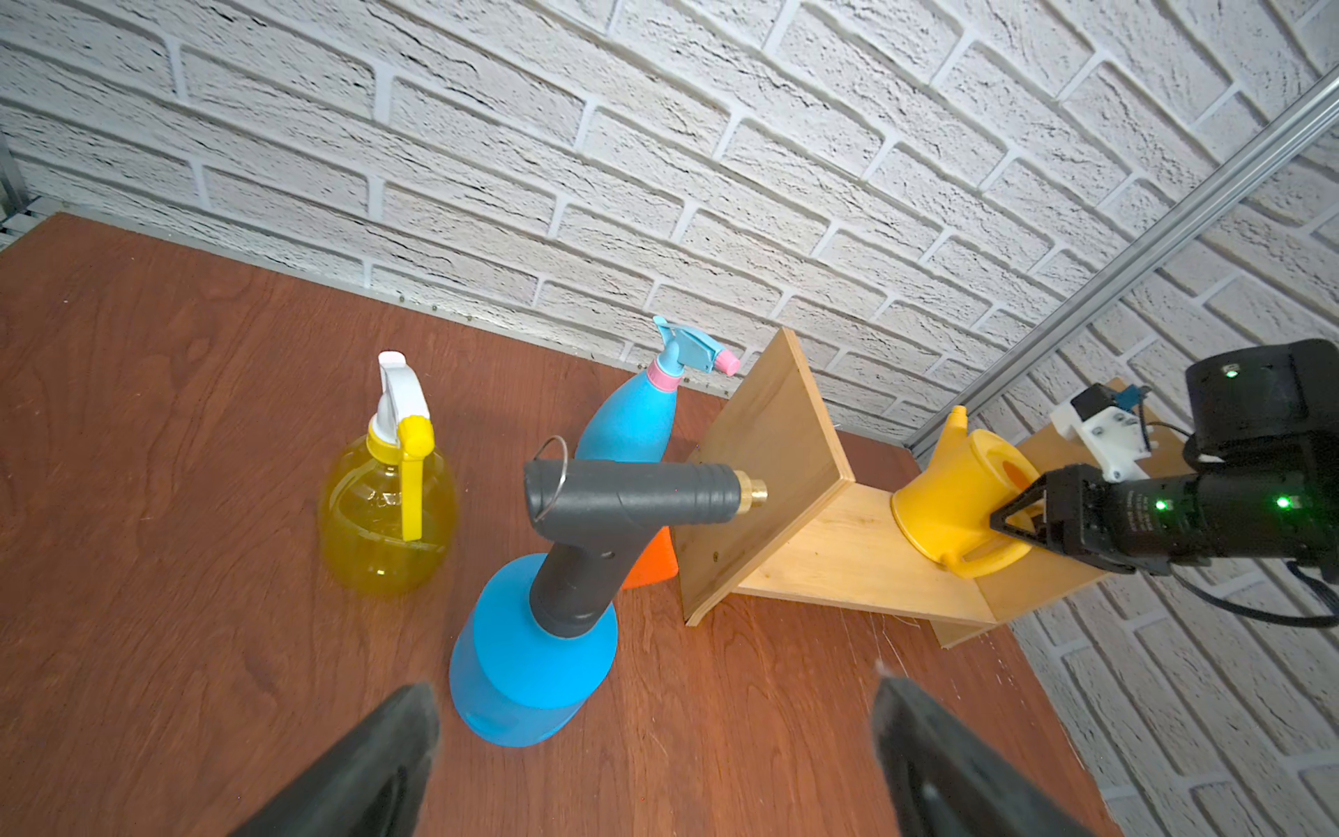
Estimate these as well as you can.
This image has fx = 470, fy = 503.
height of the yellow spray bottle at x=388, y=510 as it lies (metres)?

About 0.192 metres

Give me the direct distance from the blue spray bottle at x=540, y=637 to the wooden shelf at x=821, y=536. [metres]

About 0.309 metres

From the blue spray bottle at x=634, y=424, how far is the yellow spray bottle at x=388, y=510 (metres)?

About 0.207 metres

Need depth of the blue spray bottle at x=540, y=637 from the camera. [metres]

About 0.263 metres

